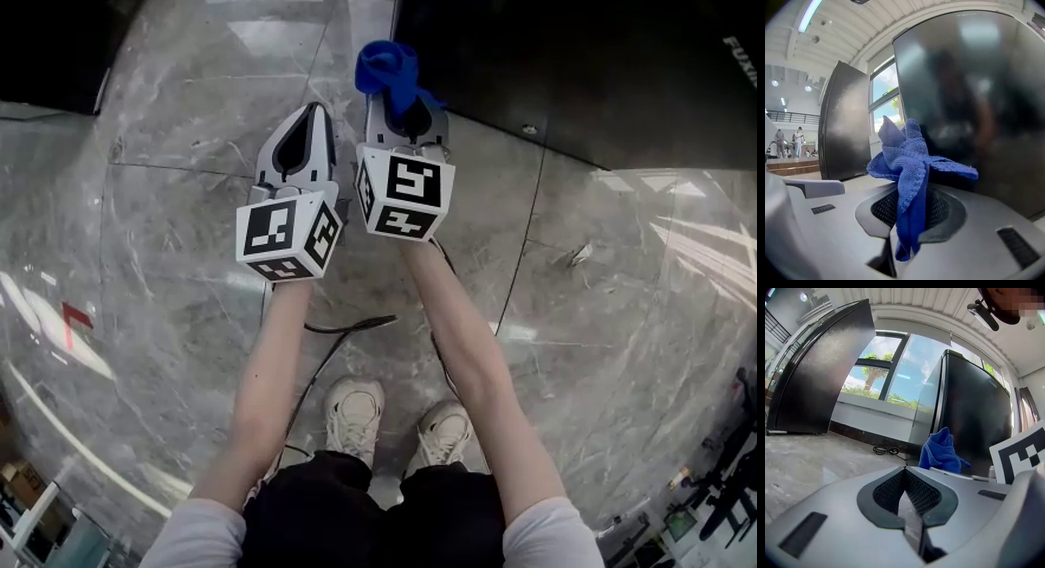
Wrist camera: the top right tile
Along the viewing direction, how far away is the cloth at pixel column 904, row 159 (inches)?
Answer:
approximately 3.5 inches
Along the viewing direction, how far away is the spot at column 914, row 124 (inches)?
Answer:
approximately 4.1 inches
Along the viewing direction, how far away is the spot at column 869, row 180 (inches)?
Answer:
approximately 19.0 inches
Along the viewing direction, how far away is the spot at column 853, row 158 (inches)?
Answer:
approximately 23.5 inches
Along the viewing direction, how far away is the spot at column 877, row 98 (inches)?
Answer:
approximately 58.6 inches
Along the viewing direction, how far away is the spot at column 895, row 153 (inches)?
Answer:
approximately 3.8 inches
